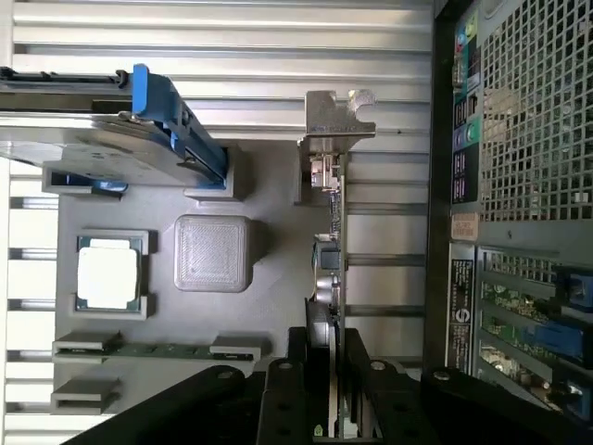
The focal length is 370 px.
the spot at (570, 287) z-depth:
14.3 cm
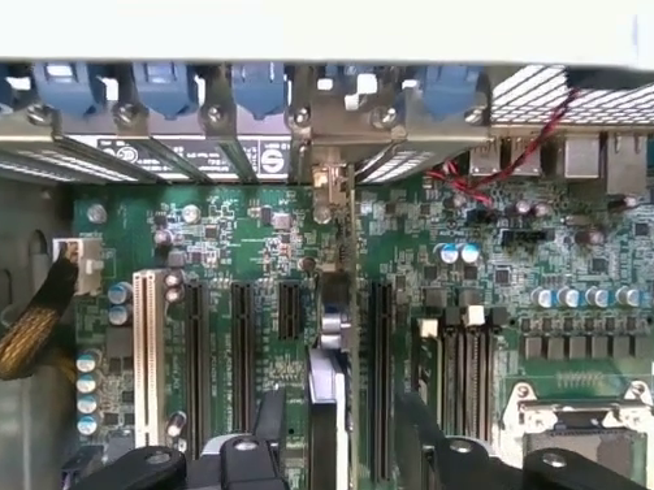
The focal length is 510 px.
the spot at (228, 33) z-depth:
7.7 cm
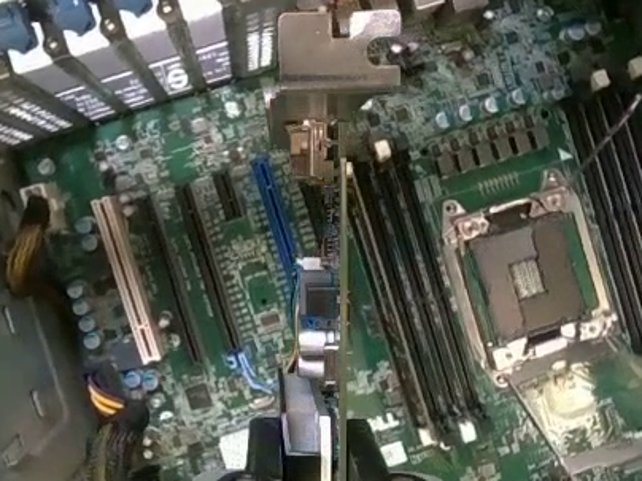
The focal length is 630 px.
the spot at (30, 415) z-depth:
24.8 cm
